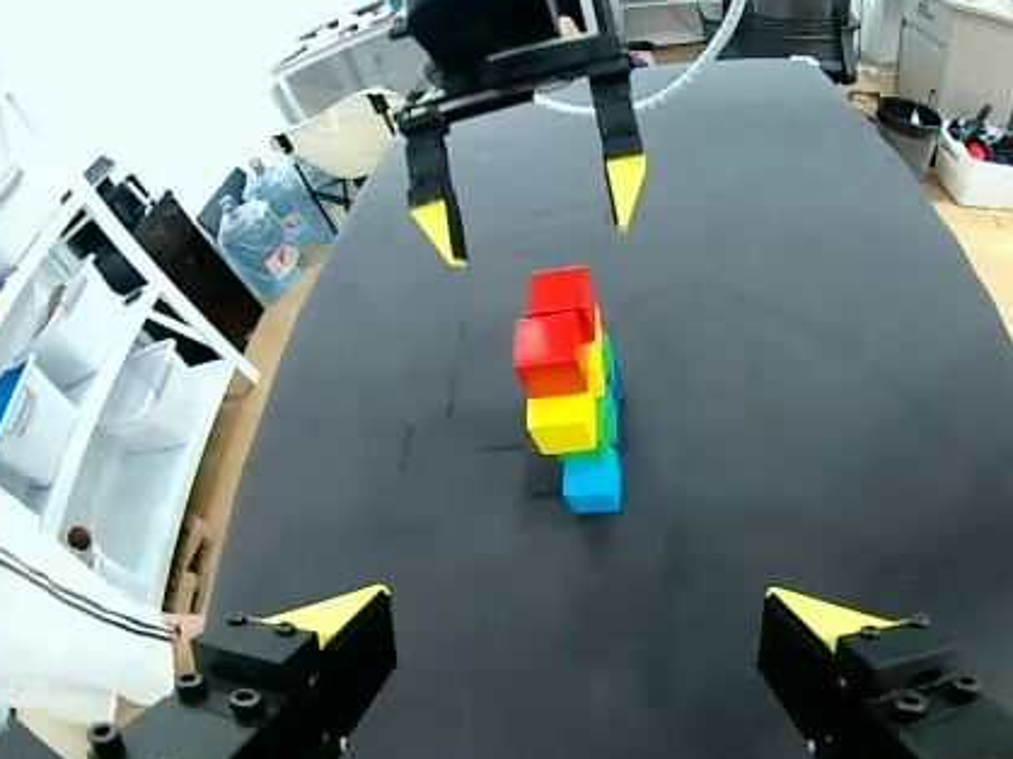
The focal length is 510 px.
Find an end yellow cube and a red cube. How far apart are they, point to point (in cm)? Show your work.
End yellow cube: at (564, 421), depth ≈ 25.0 cm
Red cube: at (547, 344), depth ≈ 24.0 cm
Offset in the image plane ≈ 3.8 cm
Depth offset = 25.0 − 24.0 = 1.0 cm
Straight-line distance = √(offset in the image plane² + depth offset²) = √(3.8² + 1.0²) = 3.9 cm
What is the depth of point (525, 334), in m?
0.245
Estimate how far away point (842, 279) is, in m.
0.369
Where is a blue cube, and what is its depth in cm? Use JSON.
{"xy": [591, 477], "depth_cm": 29.4}
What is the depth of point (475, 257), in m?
0.478
